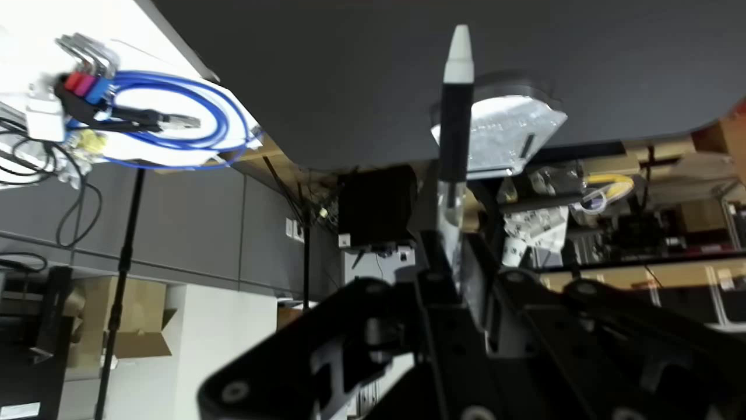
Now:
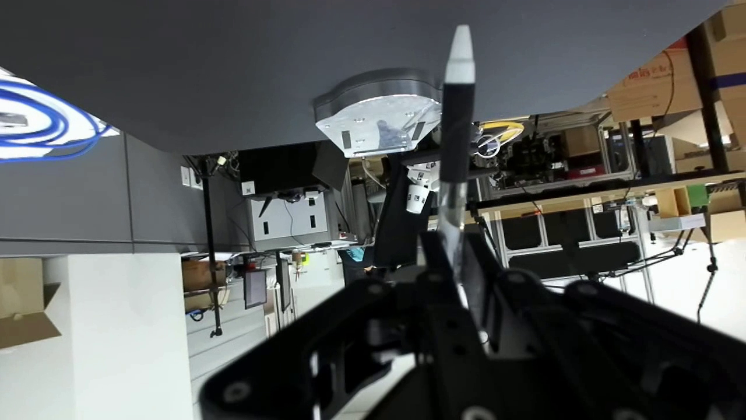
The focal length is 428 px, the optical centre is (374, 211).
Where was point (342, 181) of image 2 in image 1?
hidden
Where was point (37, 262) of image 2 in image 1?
[162, 287]
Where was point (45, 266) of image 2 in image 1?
[168, 292]
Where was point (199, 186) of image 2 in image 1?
[300, 238]
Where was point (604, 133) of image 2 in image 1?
[730, 208]
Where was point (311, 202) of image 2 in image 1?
[403, 257]
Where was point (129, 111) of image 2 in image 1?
[279, 111]
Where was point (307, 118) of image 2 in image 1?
[424, 128]
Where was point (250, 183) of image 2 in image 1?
[347, 235]
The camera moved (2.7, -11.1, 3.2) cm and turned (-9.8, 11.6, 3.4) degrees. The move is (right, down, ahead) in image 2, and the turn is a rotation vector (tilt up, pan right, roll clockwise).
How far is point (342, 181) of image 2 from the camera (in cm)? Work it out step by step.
In image 1: hidden, so can't triangulate
Estimated depth: about 291.1 cm
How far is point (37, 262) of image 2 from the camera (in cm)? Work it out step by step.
In image 1: (162, 287)
Lens distortion: small
With the camera's turn undone = (162, 287) rotated by (9.8, -11.6, -3.4) degrees = (50, 234)
Parallax in y = 234 - 262 = -28 px
Pixels from centre = 234 - 211 = 23 px
Depth = (focal length * move down - pixels from centre * move ahead) / parallax = (428 * (-11.1) - 23 * 3.2) / (-28) = (-4750.8 - 73.6) / (-28) = -4824.4 / (-28) = 172.3 cm
